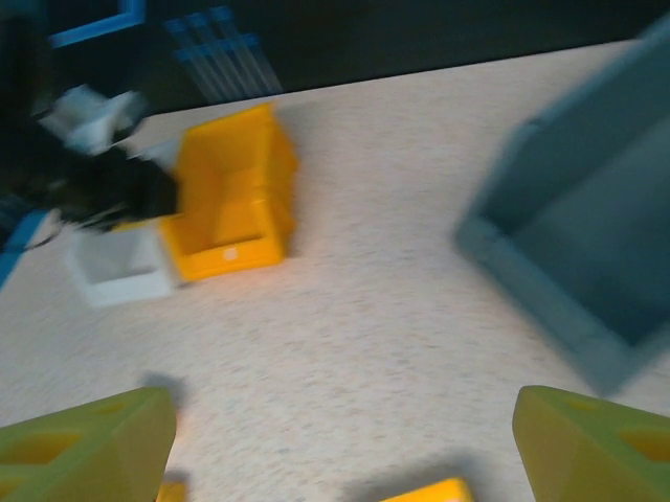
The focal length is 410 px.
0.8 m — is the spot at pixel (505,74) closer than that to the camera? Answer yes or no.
Yes

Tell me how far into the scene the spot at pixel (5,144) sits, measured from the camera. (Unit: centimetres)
Approximately 28.3 cm

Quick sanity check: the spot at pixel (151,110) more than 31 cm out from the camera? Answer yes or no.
Yes

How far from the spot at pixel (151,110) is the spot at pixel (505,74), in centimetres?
Approximately 55.8 cm

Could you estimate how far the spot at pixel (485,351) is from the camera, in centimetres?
Approximately 32.2 cm

